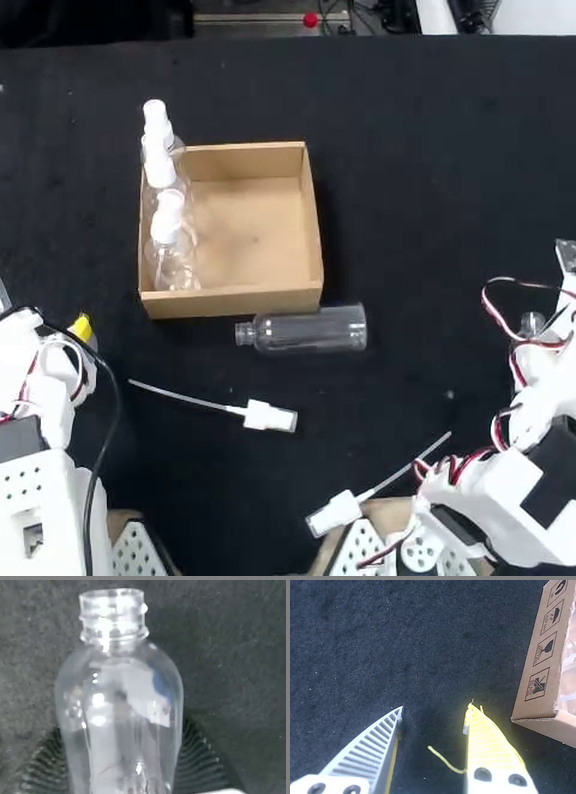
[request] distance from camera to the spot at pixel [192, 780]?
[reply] About 9.1 centimeters
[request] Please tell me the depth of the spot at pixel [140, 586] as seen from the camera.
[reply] About 10.2 centimeters
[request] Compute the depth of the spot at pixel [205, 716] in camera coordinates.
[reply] About 12.6 centimeters
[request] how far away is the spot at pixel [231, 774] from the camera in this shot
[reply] About 9.1 centimeters
